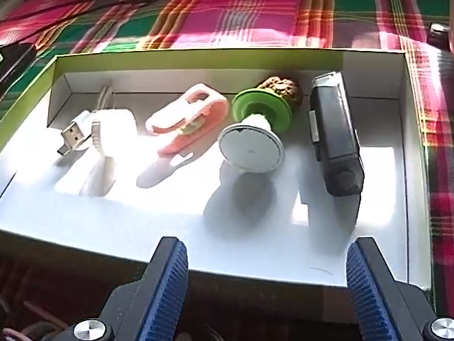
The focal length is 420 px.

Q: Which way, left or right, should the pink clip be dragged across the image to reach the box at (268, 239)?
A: Right.
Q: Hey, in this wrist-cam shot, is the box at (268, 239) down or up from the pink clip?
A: Down.
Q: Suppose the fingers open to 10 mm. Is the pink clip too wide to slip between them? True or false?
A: True.
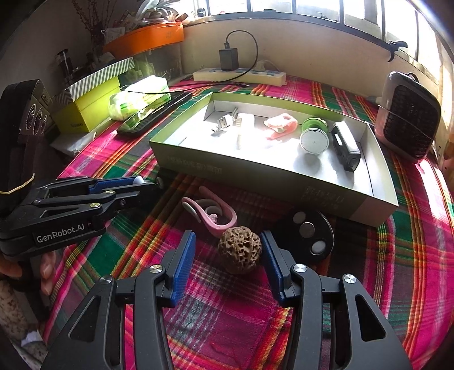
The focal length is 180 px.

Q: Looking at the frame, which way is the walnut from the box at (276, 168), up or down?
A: Down.
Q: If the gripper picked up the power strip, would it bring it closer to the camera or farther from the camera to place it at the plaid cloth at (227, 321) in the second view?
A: Closer.
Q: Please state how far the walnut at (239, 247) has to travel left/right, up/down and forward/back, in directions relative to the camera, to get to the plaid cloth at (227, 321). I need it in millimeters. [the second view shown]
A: Left 7 mm, then down 52 mm, then back 10 mm.
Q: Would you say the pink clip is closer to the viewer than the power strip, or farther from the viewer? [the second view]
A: Closer.
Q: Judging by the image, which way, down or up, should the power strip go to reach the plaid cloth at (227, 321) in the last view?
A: Down.
